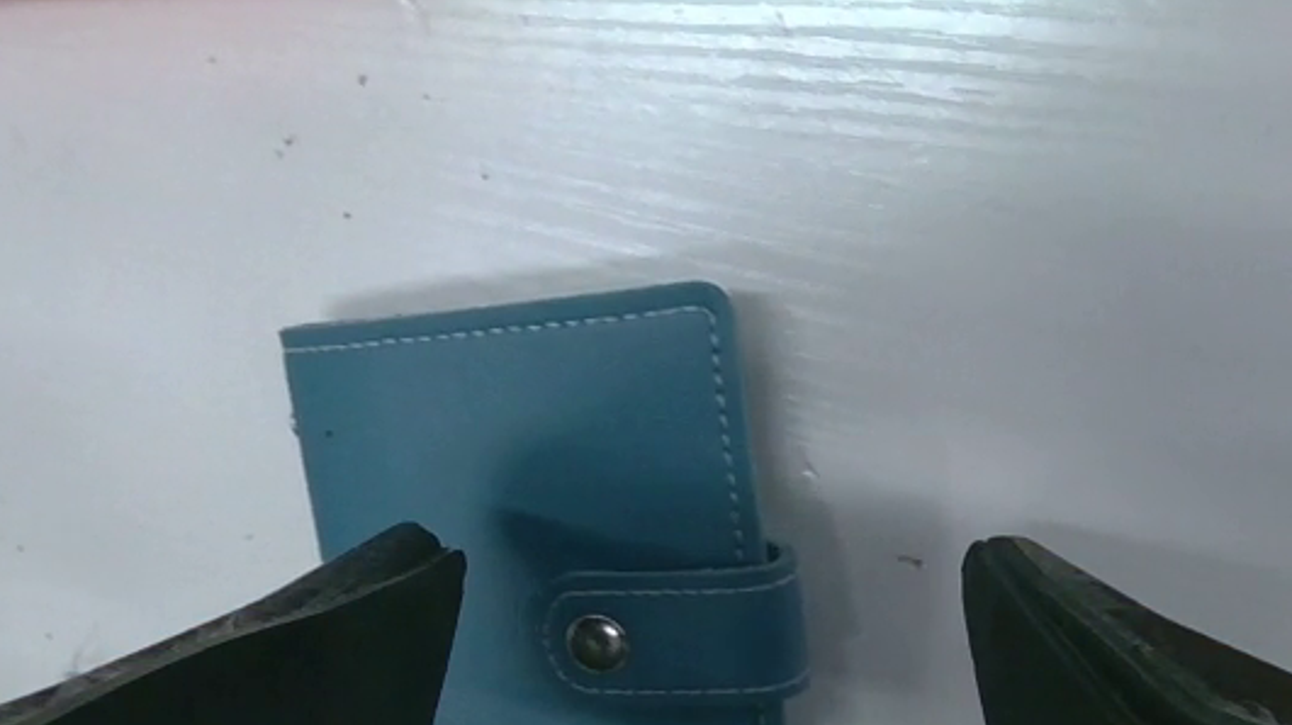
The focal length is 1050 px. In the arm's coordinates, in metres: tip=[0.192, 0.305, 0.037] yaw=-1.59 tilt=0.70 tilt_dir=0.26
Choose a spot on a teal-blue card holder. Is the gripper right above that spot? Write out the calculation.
Teal-blue card holder: pixel (526, 436)
Going straight down, the gripper lands at: (720, 542)
Offset right in the picture ≈ -0.030 m
Offset up in the picture ≈ 0.014 m
Picture right, in the arm's axes = (cos(yaw), sin(yaw)) = (cos(-1.59), sin(-1.59)) = (-0.019, -1.000)
Picture up, in the arm's axes = (-sin(yaw), cos(yaw)) = (1.000, -0.019)
Move = offset right × picture right + offset up × picture up = -0.030 × (-0.019, -1.000) + 0.014 × (1.000, -0.019) = (0.015, 0.030) m
New position = tip + move = (0.192, 0.305) + (0.015, 0.030) = (0.207, 0.335) m
Distance to move = √(0.015² + 0.030²) = 0.034 m
Lined up (within 0.02 m)? 0.034 ≥ 0.02, so no
